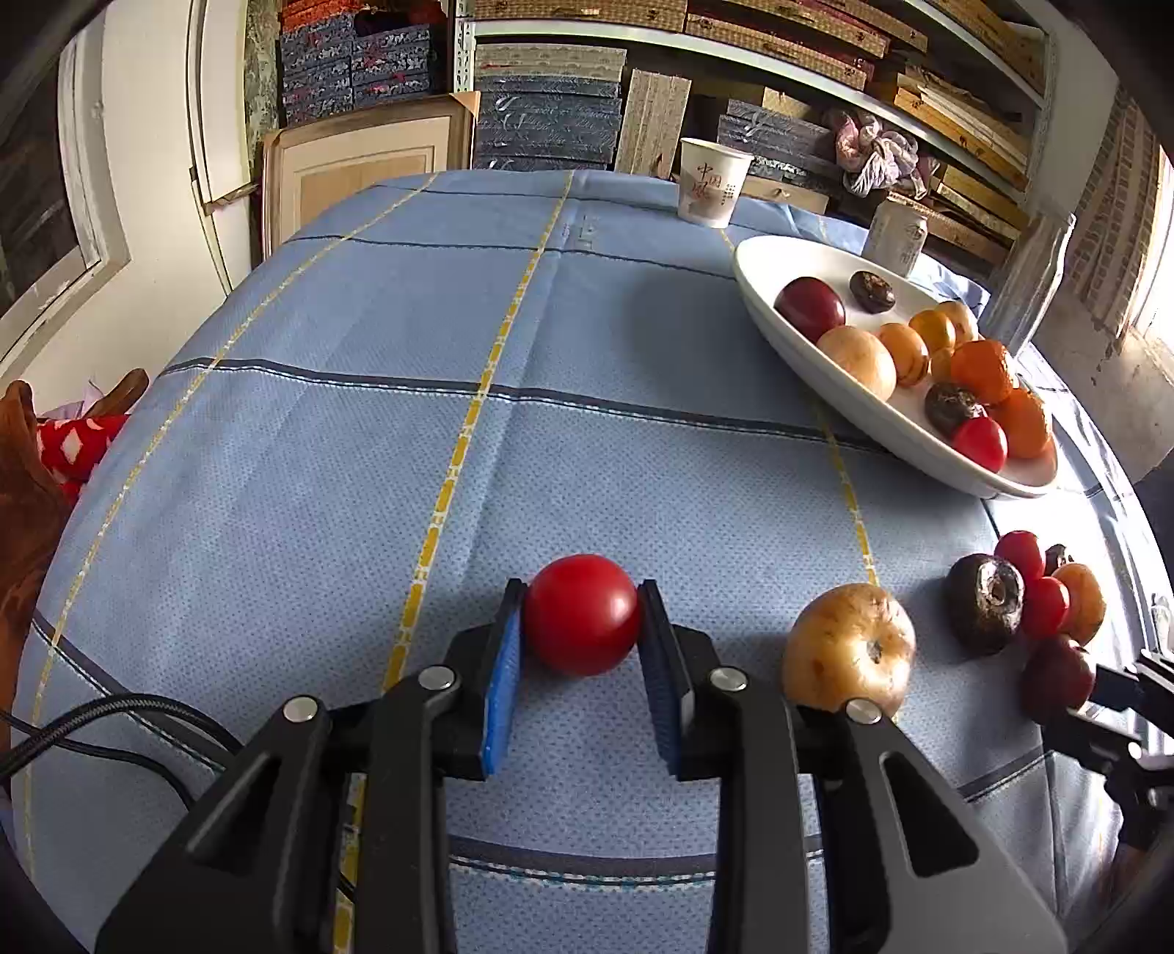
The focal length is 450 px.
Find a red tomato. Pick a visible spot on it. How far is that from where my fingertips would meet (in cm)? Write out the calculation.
Where the fingertips would meet: at (579, 602), depth ≈ 13.1 cm
Red tomato: at (580, 617), depth ≈ 10.2 cm
Ahead = object depth − fingertip depth = 10.2 − 13.1 = -2.9 cm
Right of the fingertips ≈ 0.0 cm
Down from the fingertips ≈ -0.4 cm
Straight-line distance = √(ahead² + right² + down²) = √((-2.9)² + 0.0² + (-0.4)²) = 2.9 cm
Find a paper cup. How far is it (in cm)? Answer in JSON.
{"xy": [711, 170], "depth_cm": 32.8}
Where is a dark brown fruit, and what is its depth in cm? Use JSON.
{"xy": [952, 405], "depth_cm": 17.8}
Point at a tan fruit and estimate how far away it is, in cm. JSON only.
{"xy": [853, 643], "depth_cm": 9.6}
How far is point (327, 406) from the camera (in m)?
0.17
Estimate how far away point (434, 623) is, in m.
0.12
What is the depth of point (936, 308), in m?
0.25
